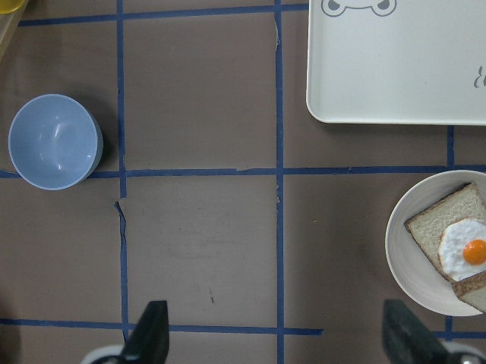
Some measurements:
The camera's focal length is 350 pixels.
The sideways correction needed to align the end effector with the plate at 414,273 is 9 in to the right.
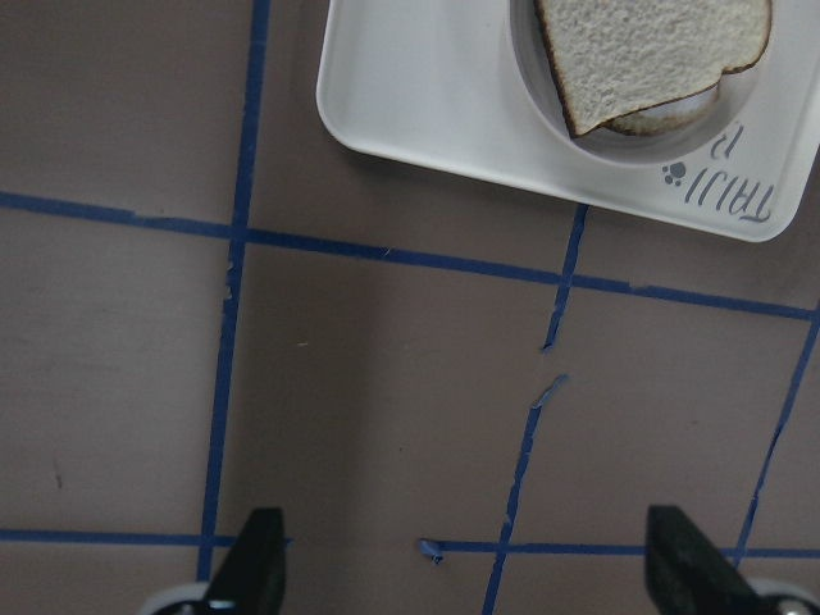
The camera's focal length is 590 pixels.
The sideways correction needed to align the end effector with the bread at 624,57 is 5 in to the right.
